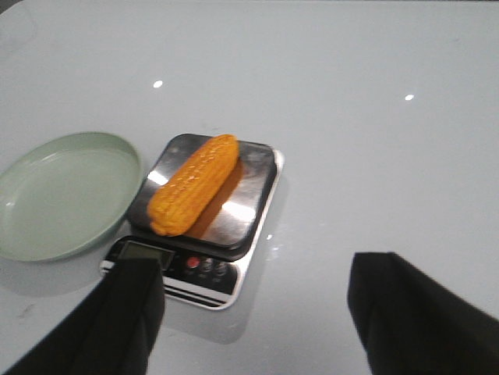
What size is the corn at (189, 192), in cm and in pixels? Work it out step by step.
True size ~ 12.7 cm
Edge pixels: (153, 230), (237, 143)
Apparent size = sqrt((237 - 153)**2 + (230 - 143)**2) = 121 px
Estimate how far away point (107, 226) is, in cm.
40.7
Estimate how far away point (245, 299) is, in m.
0.37
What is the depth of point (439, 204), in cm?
40.5
